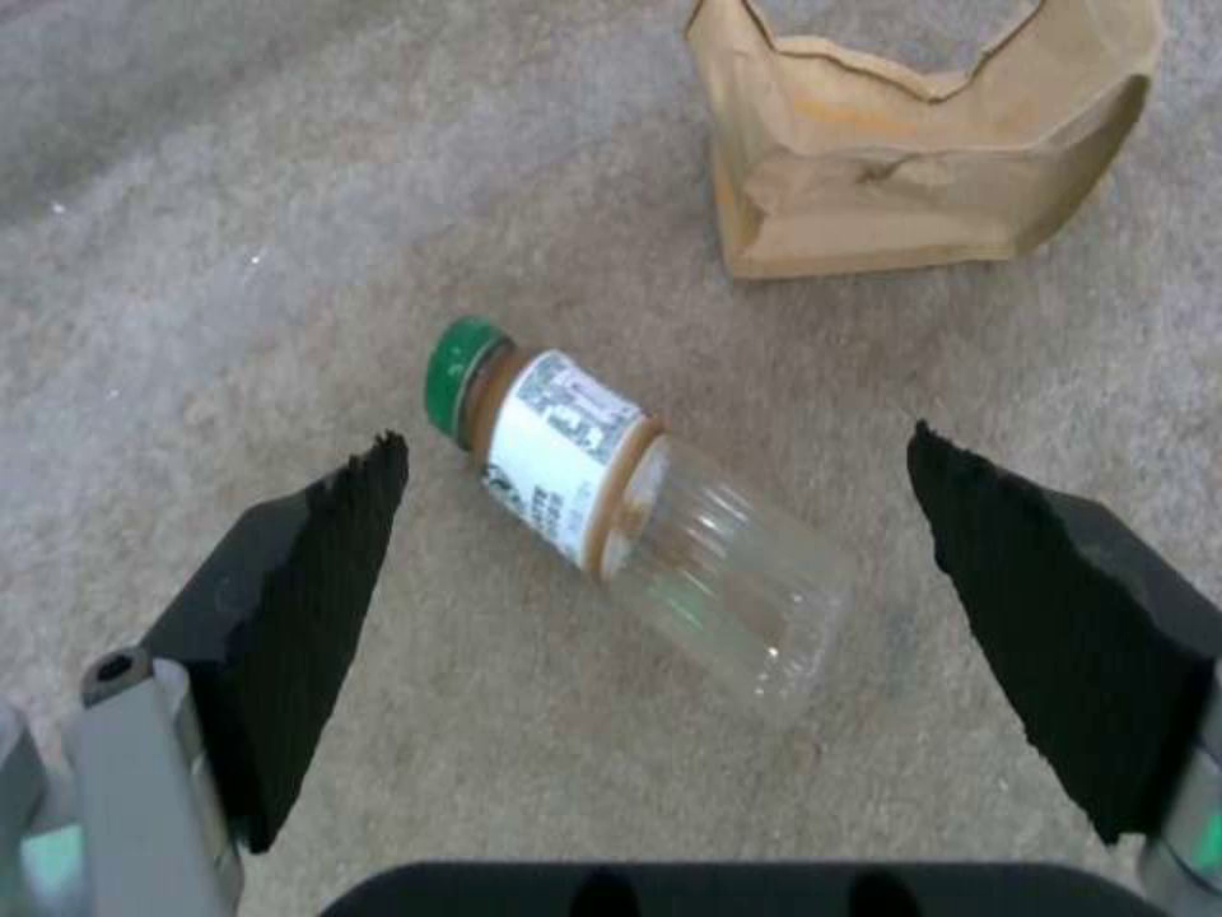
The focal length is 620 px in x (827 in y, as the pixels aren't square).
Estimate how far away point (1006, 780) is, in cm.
22.1
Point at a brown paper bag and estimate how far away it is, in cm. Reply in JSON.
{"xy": [854, 163], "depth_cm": 24.3}
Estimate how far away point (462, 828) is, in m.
0.237
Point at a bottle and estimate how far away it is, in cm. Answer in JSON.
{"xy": [694, 552], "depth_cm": 21.9}
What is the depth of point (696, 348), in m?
0.283
